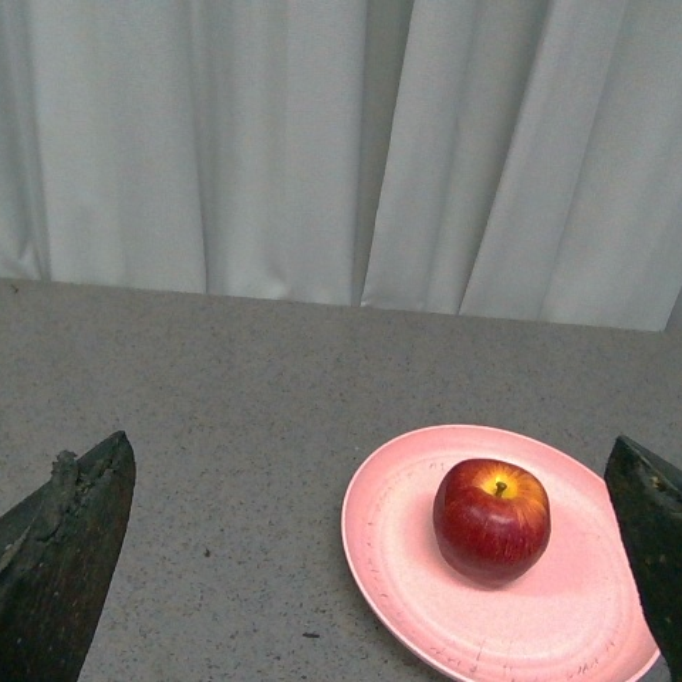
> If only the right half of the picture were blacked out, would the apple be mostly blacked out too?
Yes.
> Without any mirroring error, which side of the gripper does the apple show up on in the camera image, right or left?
Right.
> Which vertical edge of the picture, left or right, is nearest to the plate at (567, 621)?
Right.
